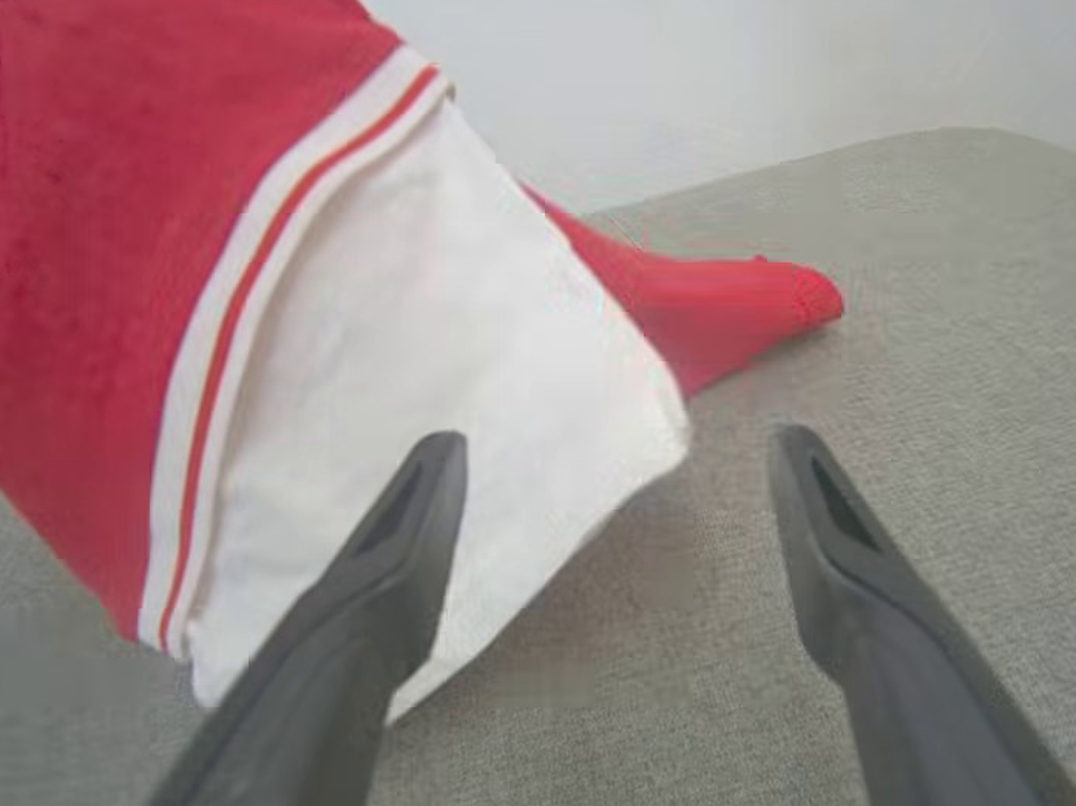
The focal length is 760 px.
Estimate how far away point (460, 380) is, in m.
0.209
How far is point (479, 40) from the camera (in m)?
0.591
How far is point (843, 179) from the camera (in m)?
0.450
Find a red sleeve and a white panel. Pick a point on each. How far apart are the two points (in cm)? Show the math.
Red sleeve: pixel (791, 287), depth ≈ 28.6 cm
White panel: pixel (428, 326), depth ≈ 20.8 cm
Offset across the image ≈ 11.8 cm
Depth offset = 28.6 - 20.8 = 7.8 cm
Distance = sqrt(offset across the image^2 + depth offset^2) = sqrt(11.8^2 + 7.8^2) = 14.1 cm
